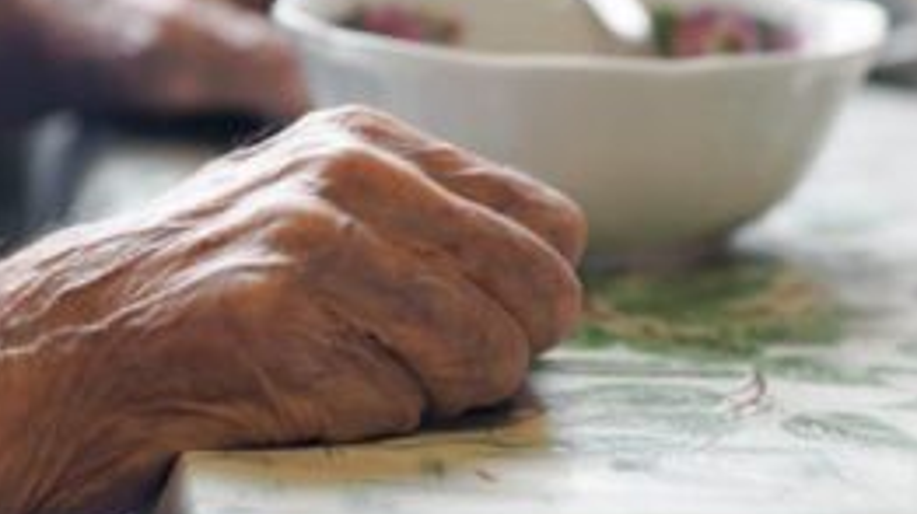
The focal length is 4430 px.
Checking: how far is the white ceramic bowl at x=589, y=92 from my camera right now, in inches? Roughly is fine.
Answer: 46in.
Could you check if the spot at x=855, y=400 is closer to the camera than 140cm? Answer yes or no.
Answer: yes
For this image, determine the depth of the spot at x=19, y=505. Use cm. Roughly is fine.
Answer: Its depth is about 105cm.
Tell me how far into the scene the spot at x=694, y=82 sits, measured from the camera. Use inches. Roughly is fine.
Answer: Its depth is about 46in.
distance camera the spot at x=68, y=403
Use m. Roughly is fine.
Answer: The depth is 1.05m.
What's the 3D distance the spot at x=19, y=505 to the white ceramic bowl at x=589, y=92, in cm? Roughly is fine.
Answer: Close to 21cm.
